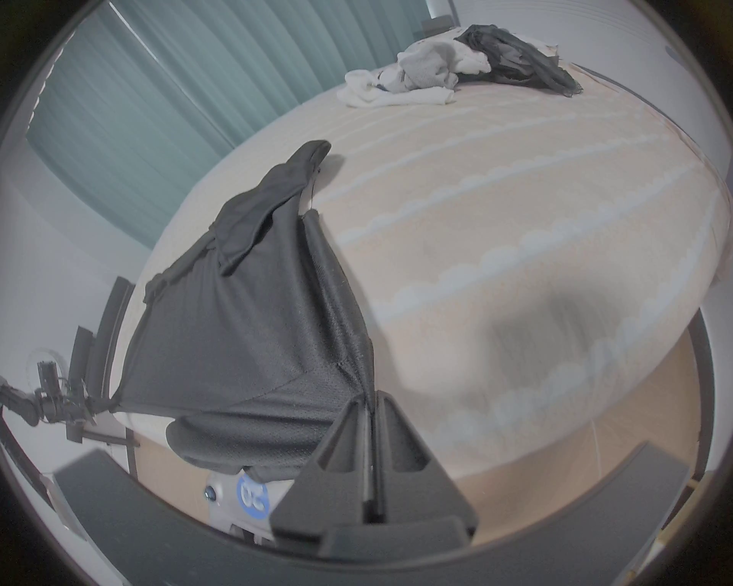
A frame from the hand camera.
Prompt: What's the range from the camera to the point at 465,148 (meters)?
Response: About 0.159 m.

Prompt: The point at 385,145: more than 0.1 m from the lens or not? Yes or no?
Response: Yes.

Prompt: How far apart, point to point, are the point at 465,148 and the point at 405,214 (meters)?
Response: About 0.111 m.

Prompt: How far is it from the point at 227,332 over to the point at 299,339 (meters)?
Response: About 0.090 m.

